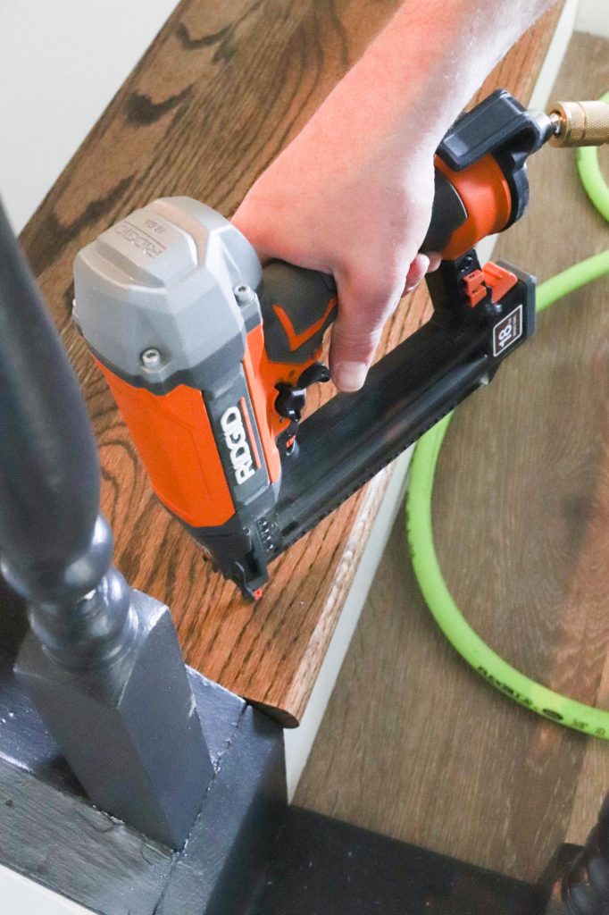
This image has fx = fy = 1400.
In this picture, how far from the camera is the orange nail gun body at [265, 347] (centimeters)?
66.3
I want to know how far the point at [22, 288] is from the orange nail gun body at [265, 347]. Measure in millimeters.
260
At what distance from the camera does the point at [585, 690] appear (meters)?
0.919
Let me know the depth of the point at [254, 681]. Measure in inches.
29.3
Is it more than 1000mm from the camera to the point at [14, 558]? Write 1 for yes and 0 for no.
0
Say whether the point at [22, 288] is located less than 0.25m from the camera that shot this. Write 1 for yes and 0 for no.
0
